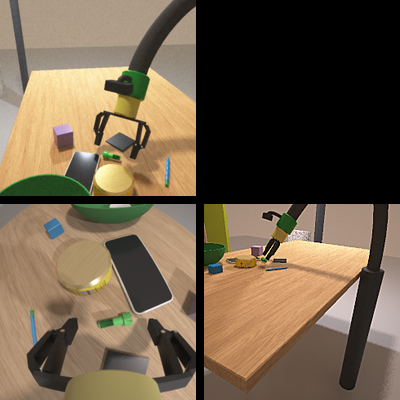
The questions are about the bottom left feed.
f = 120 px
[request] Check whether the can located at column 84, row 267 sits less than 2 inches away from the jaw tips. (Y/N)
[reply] N
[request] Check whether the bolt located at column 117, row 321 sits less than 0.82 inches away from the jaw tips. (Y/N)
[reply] Y
